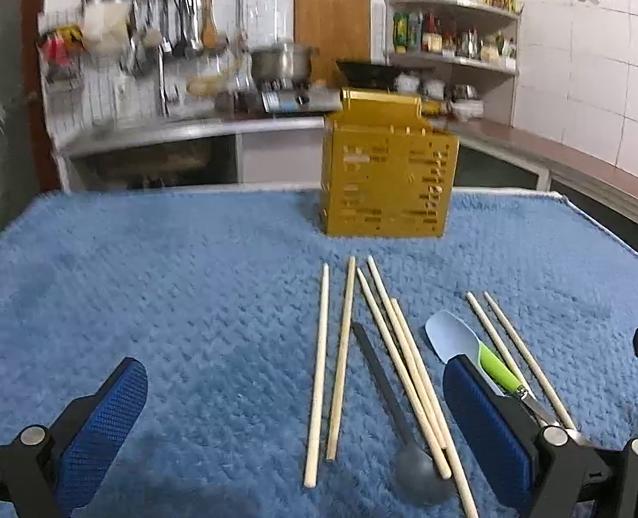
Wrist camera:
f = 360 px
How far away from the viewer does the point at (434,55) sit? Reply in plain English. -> Maybe 158 cm.
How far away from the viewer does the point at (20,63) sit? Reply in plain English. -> Maybe 103 cm.
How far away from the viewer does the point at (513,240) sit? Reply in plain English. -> Maybe 46 cm.
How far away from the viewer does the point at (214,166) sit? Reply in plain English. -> Maybe 126 cm.
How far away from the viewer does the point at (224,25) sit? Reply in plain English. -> Maybe 136 cm.
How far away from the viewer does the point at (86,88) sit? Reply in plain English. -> Maybe 124 cm.
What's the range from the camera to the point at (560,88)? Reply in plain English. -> The depth is 133 cm.
